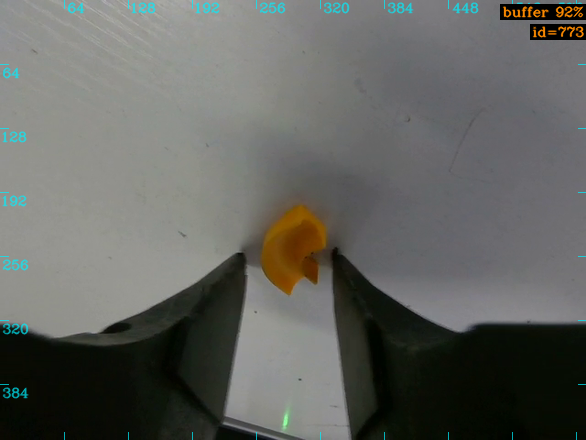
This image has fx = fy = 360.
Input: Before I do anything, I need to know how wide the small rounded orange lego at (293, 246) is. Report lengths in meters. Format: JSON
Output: {"answer_m": 0.021}
